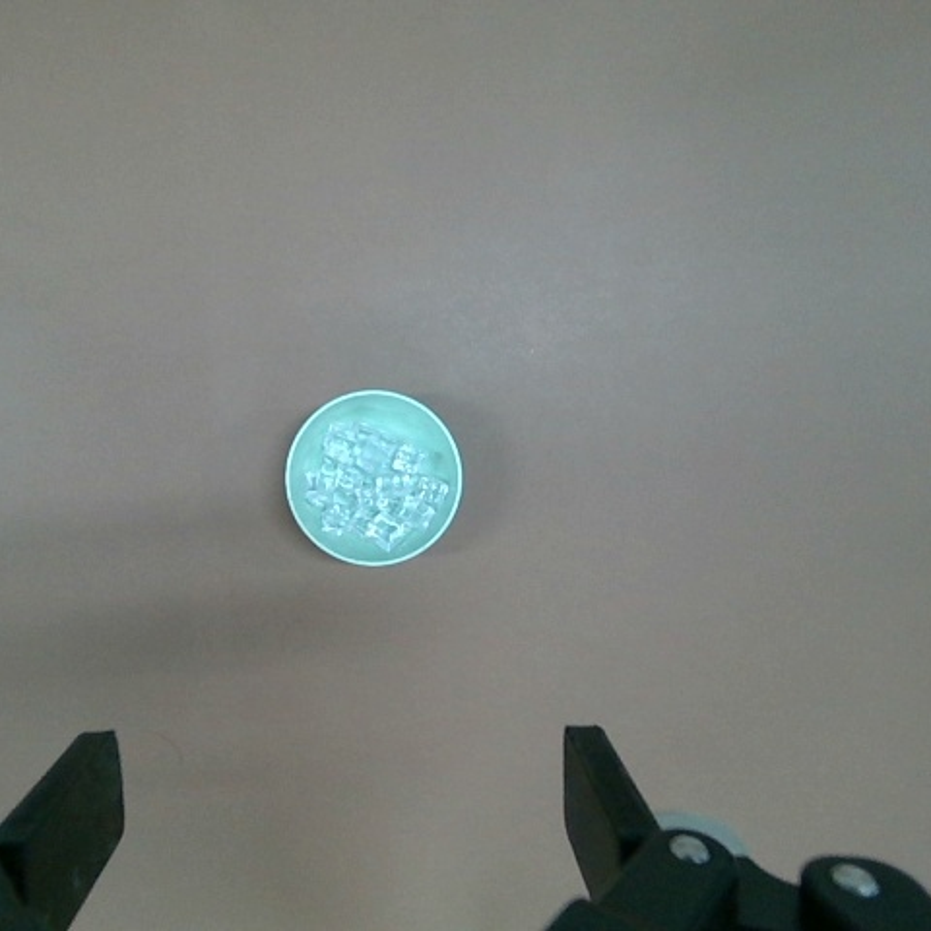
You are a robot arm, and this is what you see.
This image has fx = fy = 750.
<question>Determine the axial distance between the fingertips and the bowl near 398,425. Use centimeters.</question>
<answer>Roughly 43.0 cm</answer>
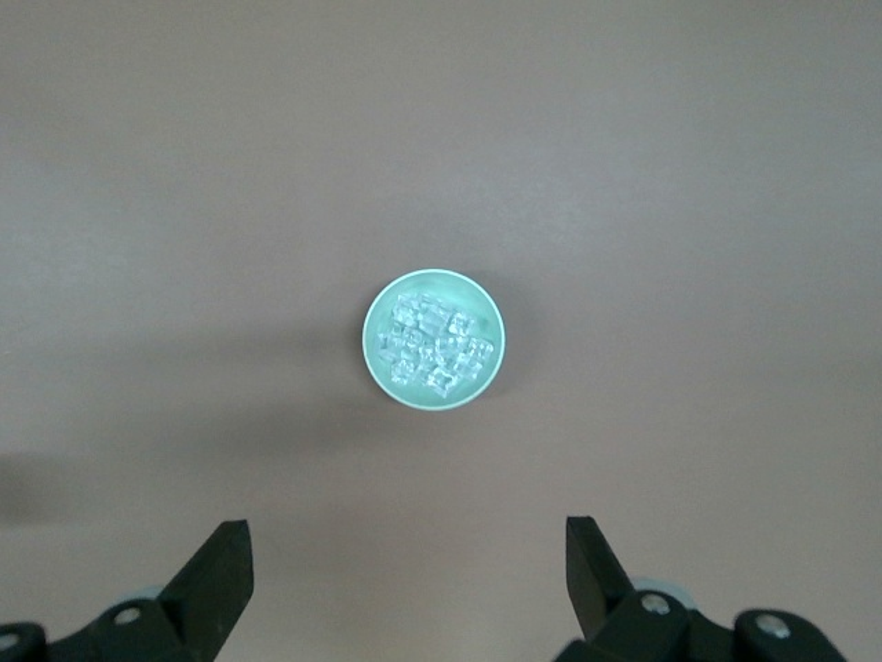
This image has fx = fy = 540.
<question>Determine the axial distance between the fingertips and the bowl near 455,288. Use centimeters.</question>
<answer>Roughly 35.7 cm</answer>
